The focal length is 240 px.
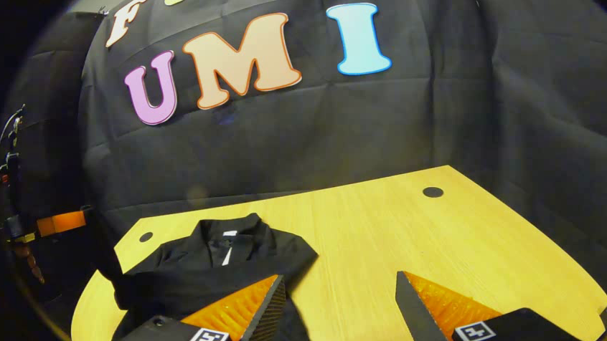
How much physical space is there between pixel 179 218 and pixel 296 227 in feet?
1.416

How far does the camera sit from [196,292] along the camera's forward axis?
1.097ft

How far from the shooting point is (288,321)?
26.4cm

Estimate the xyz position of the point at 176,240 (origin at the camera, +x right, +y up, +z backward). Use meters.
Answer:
(-0.336, -0.190, -0.525)

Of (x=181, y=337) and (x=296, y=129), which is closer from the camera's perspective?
(x=181, y=337)

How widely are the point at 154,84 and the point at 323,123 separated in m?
0.679

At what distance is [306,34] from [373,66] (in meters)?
0.236

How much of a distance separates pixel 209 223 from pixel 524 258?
706 millimetres

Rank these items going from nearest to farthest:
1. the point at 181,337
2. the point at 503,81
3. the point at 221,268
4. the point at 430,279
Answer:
the point at 181,337 < the point at 430,279 < the point at 221,268 < the point at 503,81

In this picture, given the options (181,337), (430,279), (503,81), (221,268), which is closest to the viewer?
(181,337)

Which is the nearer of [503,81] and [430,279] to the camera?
[430,279]

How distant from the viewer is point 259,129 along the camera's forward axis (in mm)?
760

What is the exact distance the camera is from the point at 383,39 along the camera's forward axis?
1.937 feet

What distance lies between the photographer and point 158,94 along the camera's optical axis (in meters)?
0.734

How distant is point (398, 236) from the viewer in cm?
40.6

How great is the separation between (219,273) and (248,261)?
0.203 ft

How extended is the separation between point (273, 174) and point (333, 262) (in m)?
0.484

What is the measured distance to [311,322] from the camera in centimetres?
25.8

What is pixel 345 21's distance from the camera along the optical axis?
0.589m

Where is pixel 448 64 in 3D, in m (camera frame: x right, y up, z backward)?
(0.435, 0.406, -0.579)

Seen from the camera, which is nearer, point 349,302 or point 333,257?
point 349,302

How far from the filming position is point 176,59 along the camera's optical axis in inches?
26.47

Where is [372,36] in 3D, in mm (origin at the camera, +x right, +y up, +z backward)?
(188, 475, -593)
